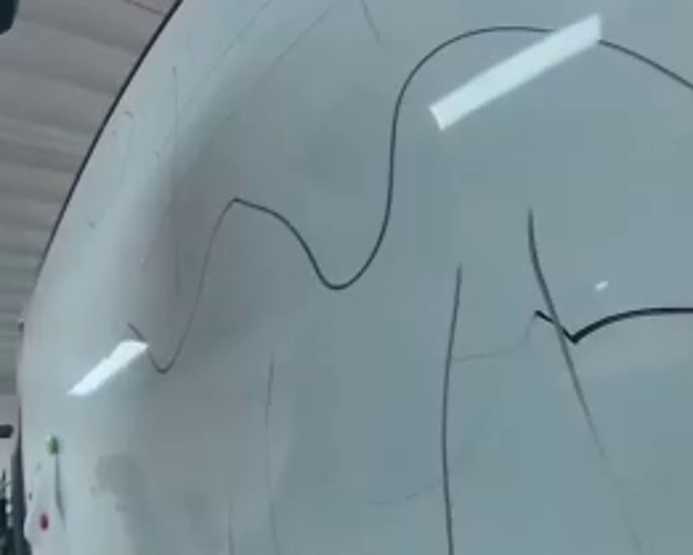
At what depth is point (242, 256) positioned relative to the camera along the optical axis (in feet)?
0.70

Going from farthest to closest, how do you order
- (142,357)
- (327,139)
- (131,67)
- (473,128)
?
(131,67) → (142,357) → (327,139) → (473,128)

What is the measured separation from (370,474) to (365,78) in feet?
0.56

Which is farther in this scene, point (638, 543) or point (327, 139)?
point (327, 139)

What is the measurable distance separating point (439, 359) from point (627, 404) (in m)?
0.06

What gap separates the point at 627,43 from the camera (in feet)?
0.35

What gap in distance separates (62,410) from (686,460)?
615 mm

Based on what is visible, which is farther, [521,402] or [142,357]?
[142,357]

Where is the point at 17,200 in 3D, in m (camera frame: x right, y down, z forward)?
(-1.942, -0.543, 1.991)

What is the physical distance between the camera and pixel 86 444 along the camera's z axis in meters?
0.36

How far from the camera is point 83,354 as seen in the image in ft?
1.34

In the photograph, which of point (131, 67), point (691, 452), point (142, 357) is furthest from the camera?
point (131, 67)

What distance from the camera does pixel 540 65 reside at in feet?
0.41

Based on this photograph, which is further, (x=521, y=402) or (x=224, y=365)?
(x=224, y=365)

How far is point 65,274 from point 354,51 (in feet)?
1.89

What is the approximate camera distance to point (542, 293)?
109 mm

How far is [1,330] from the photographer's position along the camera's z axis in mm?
2785

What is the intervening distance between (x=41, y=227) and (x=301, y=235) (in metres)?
2.83

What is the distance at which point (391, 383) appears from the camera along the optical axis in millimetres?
135

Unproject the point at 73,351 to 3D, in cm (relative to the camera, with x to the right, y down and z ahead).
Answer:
(-35.6, 8.5, 44.7)

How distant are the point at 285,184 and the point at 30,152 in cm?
239.9

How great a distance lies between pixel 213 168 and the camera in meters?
0.26

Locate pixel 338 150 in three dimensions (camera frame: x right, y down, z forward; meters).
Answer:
(-0.003, -0.058, 0.182)
